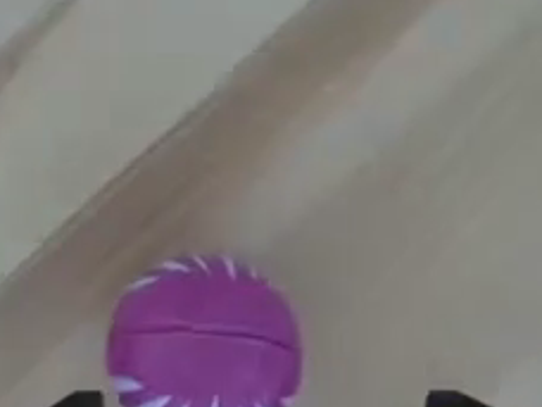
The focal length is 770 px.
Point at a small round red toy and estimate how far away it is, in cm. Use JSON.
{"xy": [203, 348], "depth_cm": 20.0}
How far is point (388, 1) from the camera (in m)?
0.22
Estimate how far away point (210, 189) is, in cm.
22.9
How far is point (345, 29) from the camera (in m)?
0.22
